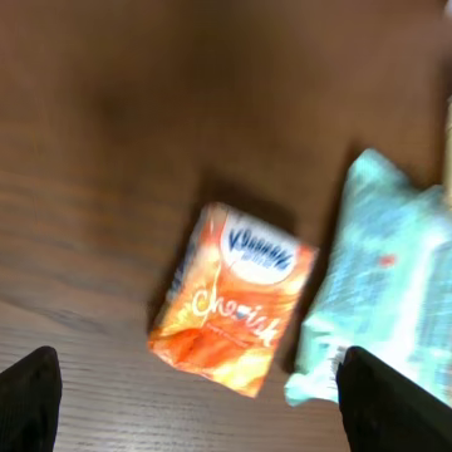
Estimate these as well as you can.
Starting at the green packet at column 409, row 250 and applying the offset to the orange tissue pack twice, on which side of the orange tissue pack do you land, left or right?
left
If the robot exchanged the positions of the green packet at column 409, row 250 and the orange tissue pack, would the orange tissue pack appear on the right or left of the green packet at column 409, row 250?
right
